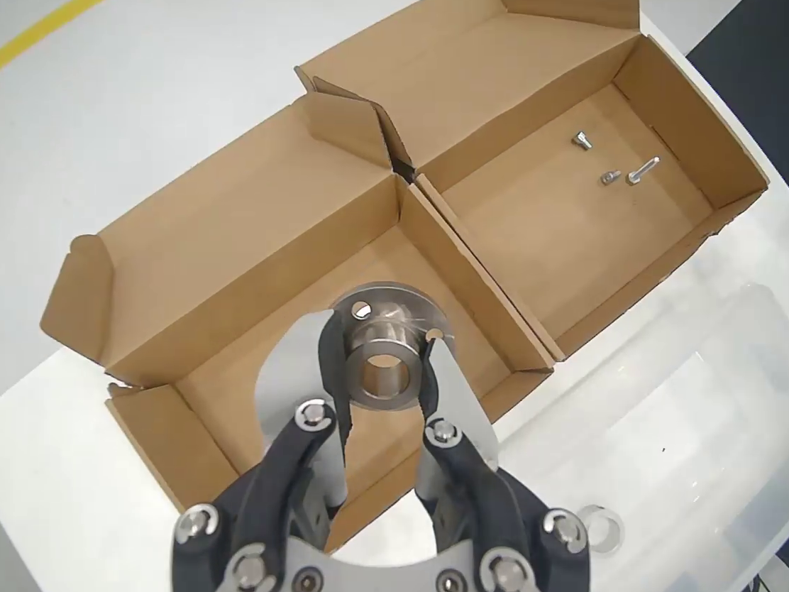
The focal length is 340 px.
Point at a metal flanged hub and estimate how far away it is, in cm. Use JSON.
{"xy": [389, 323], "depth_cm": 12.4}
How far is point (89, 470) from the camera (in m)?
0.329
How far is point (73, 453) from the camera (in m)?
0.330
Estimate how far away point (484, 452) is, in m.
0.088
